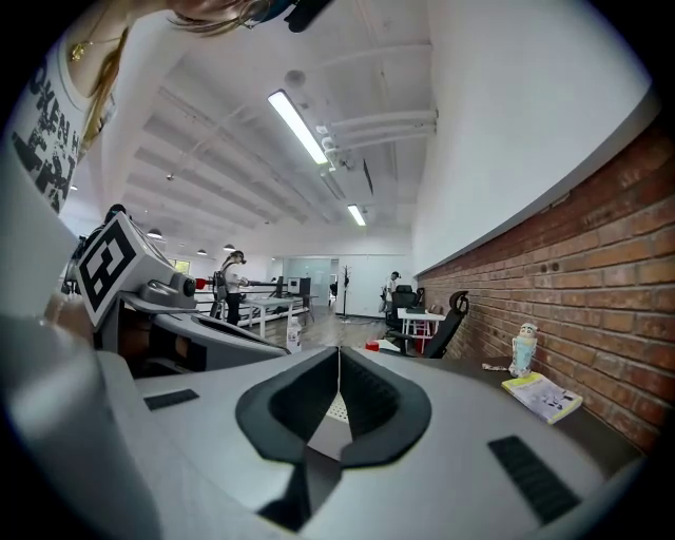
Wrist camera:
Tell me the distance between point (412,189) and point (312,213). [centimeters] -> Roughly 358.9 centimeters in a straight line.
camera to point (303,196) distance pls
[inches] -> About 159.7 inches from the camera.
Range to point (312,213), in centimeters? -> Point (312,213) sits about 553.0 centimeters away.
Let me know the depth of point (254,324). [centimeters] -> I'd say 365.0 centimeters.
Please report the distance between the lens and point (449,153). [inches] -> About 41.9 inches from the camera.
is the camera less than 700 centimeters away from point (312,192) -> Yep
